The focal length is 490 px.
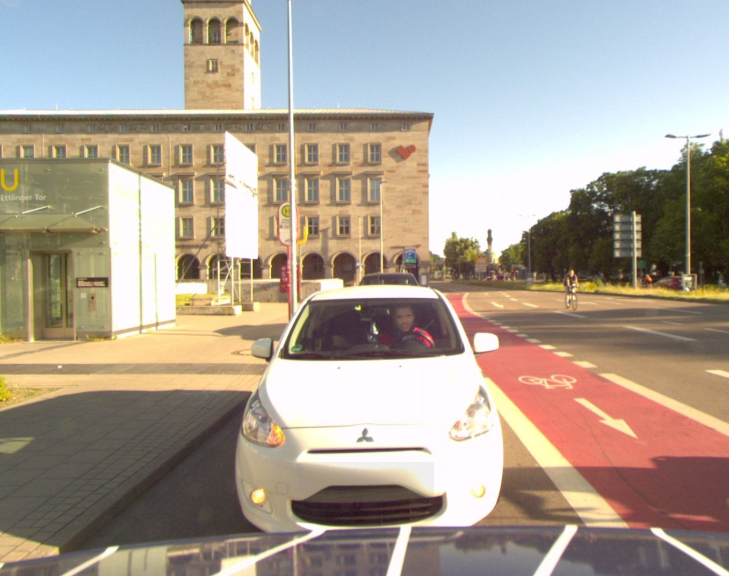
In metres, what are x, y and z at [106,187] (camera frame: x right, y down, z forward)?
(-5.86, -2.32, 11.82)

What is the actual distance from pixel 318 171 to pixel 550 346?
4853cm

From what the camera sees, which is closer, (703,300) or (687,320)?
(687,320)

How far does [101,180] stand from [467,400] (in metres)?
11.5

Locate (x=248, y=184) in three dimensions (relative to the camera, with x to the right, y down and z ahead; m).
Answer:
(-4.78, -4.43, 21.29)

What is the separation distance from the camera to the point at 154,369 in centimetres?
875

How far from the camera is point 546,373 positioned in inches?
310

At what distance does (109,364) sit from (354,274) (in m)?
50.7

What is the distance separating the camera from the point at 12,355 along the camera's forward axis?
10753 mm

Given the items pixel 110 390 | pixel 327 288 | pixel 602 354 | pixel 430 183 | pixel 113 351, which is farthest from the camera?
pixel 430 183

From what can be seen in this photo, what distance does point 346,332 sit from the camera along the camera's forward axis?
15.6 feet

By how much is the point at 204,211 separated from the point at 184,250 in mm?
4926

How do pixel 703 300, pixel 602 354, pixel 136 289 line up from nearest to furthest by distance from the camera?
pixel 602 354
pixel 136 289
pixel 703 300

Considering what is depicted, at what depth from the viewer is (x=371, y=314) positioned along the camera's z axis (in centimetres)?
419

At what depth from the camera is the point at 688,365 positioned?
7.97 metres

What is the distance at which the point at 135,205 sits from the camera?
13.1 metres

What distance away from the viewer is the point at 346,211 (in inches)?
2212

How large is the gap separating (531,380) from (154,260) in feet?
35.6

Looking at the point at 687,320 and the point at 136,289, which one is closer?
the point at 136,289

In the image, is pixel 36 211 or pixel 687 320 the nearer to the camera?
pixel 36 211

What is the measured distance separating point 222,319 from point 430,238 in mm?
39795

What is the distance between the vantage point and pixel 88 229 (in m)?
11.5

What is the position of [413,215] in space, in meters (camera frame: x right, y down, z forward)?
(5.95, -8.29, 55.65)
